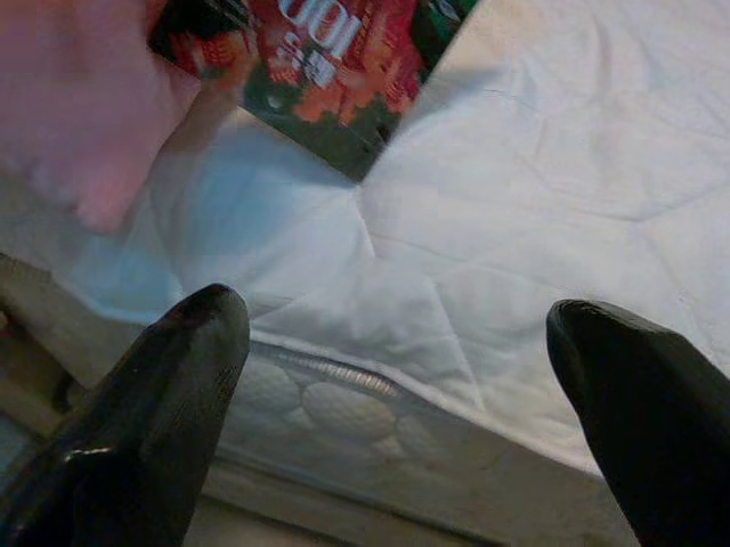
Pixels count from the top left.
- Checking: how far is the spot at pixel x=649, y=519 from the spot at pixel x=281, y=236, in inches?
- 9in
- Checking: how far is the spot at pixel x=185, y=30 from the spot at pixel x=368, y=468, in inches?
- 13in
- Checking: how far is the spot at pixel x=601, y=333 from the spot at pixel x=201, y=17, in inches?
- 9in
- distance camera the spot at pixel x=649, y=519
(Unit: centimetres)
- 7cm
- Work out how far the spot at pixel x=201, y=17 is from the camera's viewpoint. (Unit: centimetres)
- 23cm
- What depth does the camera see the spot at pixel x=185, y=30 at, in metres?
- 0.23m
